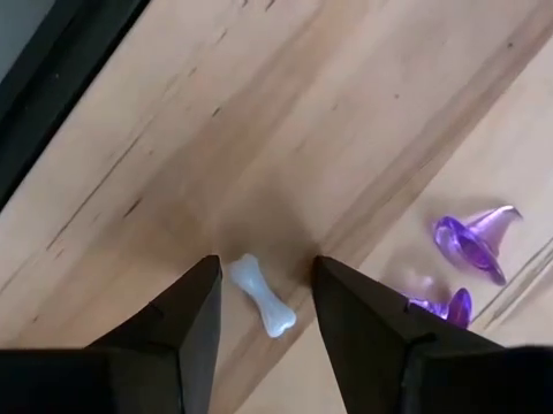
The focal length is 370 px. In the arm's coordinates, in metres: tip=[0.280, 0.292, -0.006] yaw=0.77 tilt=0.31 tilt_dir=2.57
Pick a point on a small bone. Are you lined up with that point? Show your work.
Small bone: pixel (263, 296)
Where the gripper would land: (273, 269)
Error right in the picture ≈ -0.003 m
Error up in the picture ≈ -0.009 m
Picture right, in the arm's axes = (cos(yaw), sin(yaw)) = (cos(0.77), sin(0.77)) = (0.718, 0.696)
Picture up, in the arm's axes = (-sin(yaw), cos(yaw)) = (-0.696, 0.718)
Move = error right × picture right + error up × picture up = -0.003 × (0.718, 0.696) + (-0.009) × (-0.696, 0.718) = (0.004, -0.009) m
New position = tip + move = (0.280, 0.292) + (0.004, -0.009) = (0.284, 0.283) m
Distance to move = √(0.004² + (-0.009)²) = 0.010 m
Lined up (within 0.02 m)? 0.010 < 0.02, so yes
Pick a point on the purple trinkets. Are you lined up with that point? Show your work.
Purple trinkets: pixel (471, 244)
Where the gripper would land: (273, 269)
Error right in the picture ≈ 0.056 m
Error up in the picture ≈ 0.009 m
Picture right, in the arm's axes = (cos(yaw), sin(yaw)) = (cos(0.77), sin(0.77)) = (0.718, 0.696)
Picture up, in the arm's axes = (-sin(yaw), cos(yaw)) = (-0.696, 0.718)
Move = error right × picture right + error up × picture up = 0.056 × (0.718, 0.696) + 0.009 × (-0.696, 0.718) = (0.034, 0.045) m
New position = tip + move = (0.280, 0.292) + (0.034, 0.045) = (0.314, 0.337) m
Distance to move = √(0.034² + 0.045²) = 0.056 m
Lined up (within 0.02 m)? 0.056 ≥ 0.02, so no
